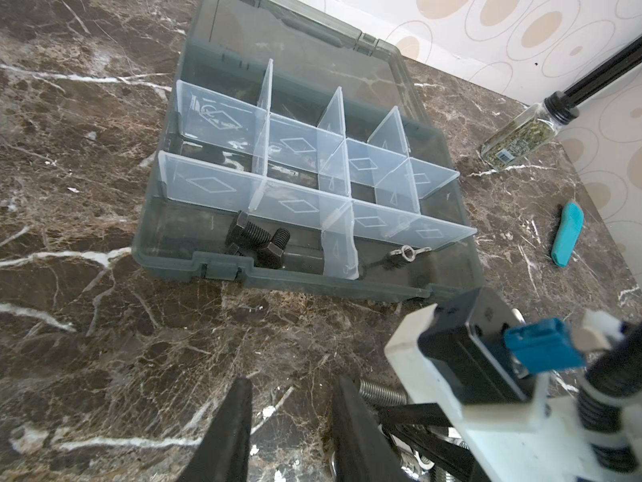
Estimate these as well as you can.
Q1. Exercise: find the lateral displacement from the fingertips to the silver wing nut at pixel 405,254. [centimeters]
A1. right: 12.2 centimetres

Q2. Tell me how much farther the gripper must advance to line up with the silver wing nut at pixel 405,254. [centimeters]
A2. 18.3 centimetres

